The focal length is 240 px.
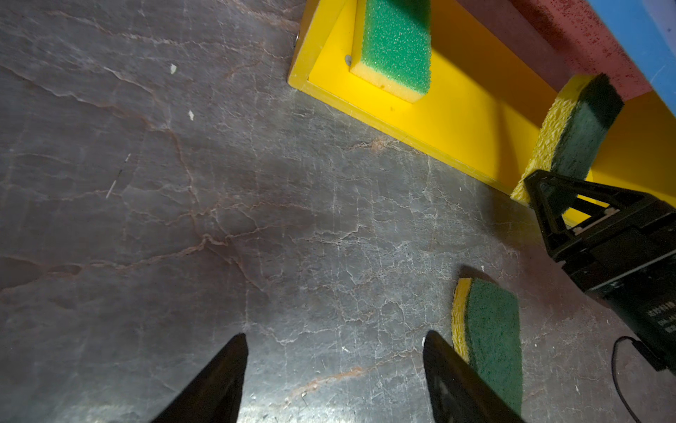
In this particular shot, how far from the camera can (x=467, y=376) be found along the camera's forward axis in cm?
7.0

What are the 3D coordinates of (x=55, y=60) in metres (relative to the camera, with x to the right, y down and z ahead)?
(-0.145, -0.073, 0.123)

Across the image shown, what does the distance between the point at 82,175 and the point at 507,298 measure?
1.036 ft

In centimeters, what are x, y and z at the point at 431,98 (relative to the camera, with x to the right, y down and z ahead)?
(9.5, -10.3, 23.6)

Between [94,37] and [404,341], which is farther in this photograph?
[404,341]

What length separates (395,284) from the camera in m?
0.195

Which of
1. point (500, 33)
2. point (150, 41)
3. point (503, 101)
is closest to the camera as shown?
point (150, 41)

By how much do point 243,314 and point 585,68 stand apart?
74.6 centimetres

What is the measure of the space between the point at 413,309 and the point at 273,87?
19.9 centimetres

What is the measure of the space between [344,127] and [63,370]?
0.206 m

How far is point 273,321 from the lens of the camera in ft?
0.490

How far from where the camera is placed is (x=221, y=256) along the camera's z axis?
142 mm

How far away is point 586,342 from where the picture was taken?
317 mm

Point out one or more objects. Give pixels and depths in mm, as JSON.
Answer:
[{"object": "bright green sponge", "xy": [397, 44], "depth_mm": 196}]

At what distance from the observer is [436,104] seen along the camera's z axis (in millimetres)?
238

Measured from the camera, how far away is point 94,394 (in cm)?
11.0

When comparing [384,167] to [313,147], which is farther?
[384,167]

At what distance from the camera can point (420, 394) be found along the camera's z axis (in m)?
0.188
